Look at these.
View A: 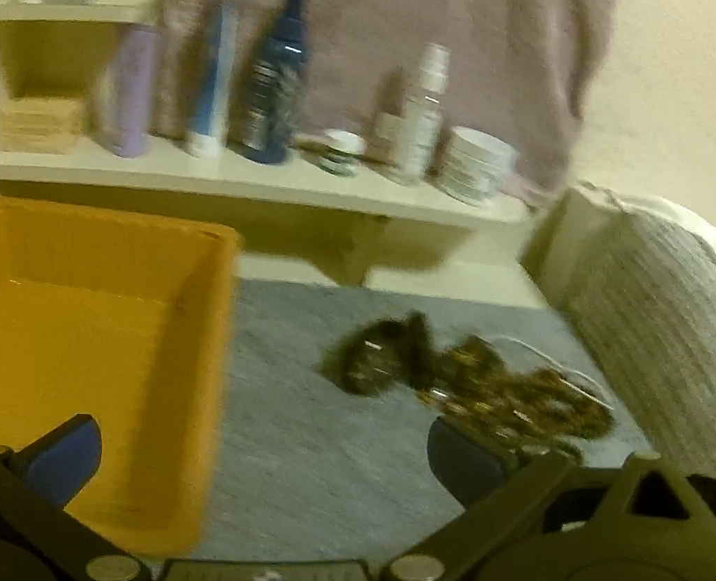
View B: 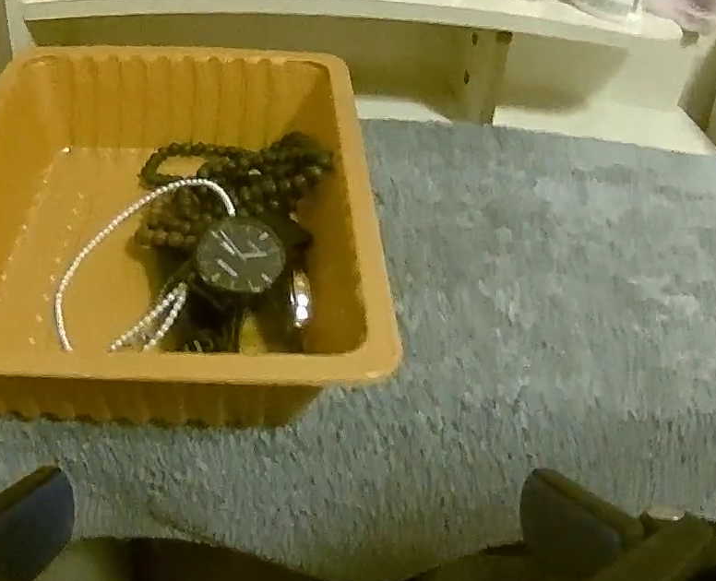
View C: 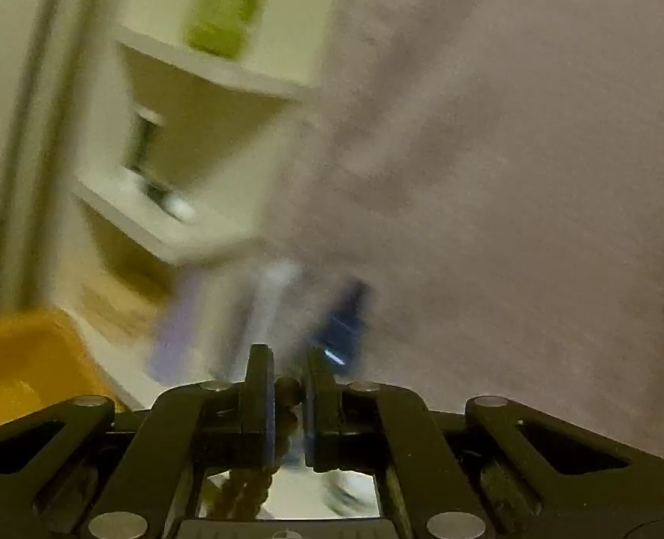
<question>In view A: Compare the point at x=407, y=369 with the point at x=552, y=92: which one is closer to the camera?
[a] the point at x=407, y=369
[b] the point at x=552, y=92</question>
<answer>a</answer>
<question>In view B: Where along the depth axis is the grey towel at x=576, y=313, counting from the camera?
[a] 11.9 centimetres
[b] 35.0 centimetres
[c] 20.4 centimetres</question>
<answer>b</answer>
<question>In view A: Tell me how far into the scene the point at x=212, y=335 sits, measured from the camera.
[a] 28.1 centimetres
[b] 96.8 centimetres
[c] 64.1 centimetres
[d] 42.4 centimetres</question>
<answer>a</answer>
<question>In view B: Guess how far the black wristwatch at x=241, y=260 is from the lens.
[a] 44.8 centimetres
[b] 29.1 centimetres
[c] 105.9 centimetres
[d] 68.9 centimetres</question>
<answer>b</answer>
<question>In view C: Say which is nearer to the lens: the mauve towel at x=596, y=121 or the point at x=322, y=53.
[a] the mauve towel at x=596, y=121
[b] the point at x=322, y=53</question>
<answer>a</answer>
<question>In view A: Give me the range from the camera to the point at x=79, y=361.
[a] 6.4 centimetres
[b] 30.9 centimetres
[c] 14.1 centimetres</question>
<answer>b</answer>
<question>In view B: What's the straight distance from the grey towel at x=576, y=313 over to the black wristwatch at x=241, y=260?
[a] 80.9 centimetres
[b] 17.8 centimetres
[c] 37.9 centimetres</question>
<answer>b</answer>
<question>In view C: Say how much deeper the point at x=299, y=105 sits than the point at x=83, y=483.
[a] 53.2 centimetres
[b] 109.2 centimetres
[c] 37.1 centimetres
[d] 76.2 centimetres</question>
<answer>c</answer>
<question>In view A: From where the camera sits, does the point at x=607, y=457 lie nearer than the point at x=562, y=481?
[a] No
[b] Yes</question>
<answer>a</answer>
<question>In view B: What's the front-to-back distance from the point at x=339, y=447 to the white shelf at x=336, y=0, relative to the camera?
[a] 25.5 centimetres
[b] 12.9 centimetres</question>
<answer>b</answer>
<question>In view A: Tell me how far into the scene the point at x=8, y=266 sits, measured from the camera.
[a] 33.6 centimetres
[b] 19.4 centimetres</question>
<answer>a</answer>
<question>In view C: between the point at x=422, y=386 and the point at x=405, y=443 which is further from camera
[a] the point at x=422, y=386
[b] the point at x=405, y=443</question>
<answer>a</answer>
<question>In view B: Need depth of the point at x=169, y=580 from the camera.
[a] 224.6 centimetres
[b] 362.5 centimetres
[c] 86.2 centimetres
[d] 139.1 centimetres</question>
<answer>c</answer>
